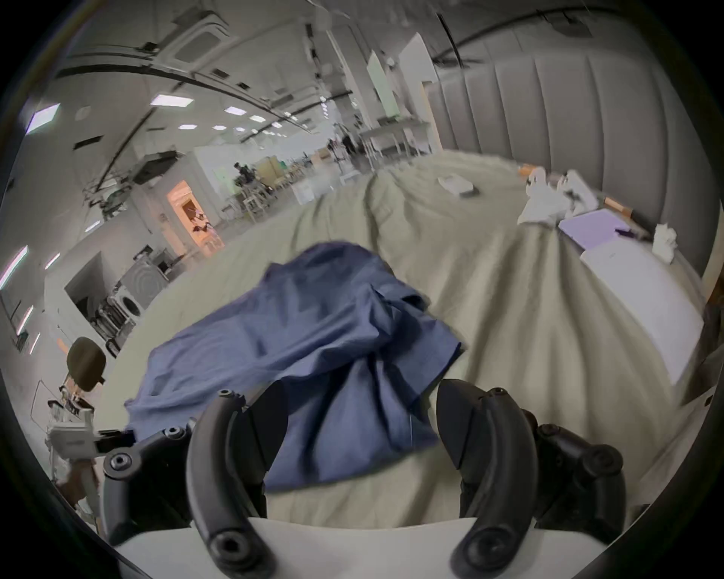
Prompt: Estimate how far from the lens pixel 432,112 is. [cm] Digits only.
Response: 72.6

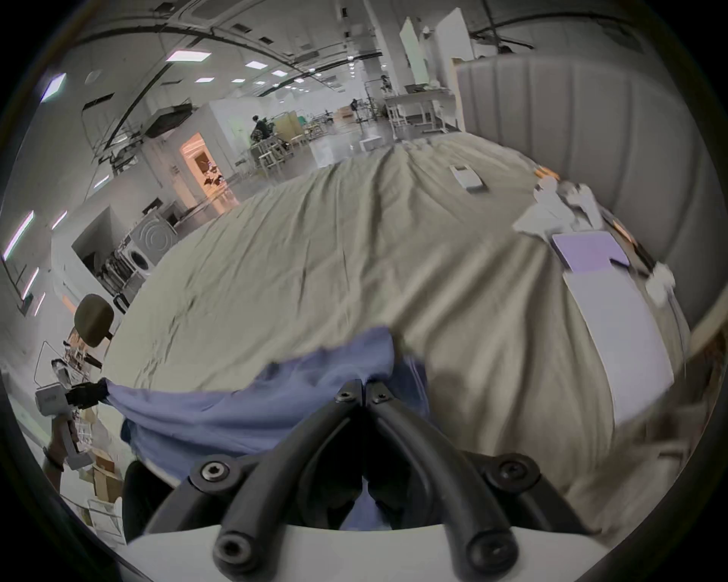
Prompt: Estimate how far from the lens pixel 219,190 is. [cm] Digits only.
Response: 552.9

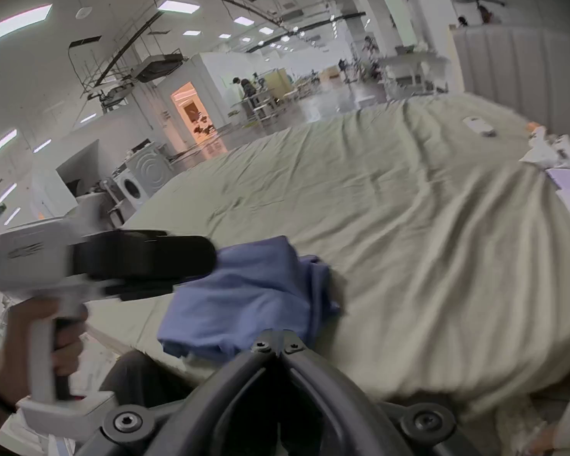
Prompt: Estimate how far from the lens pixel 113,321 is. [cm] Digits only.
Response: 38.6

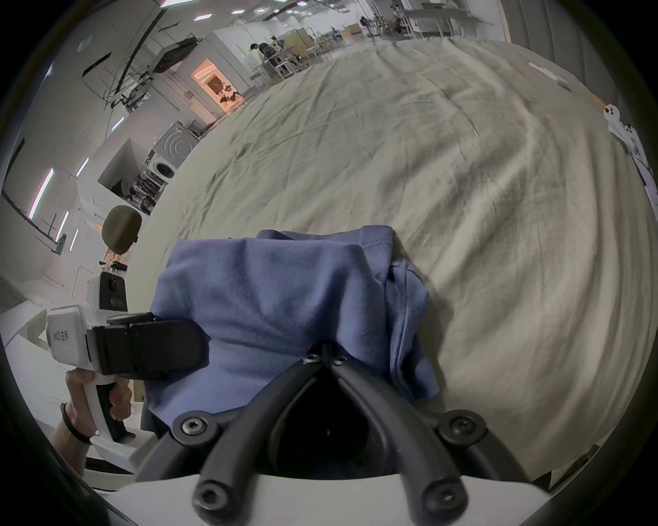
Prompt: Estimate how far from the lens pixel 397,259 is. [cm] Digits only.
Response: 11.1

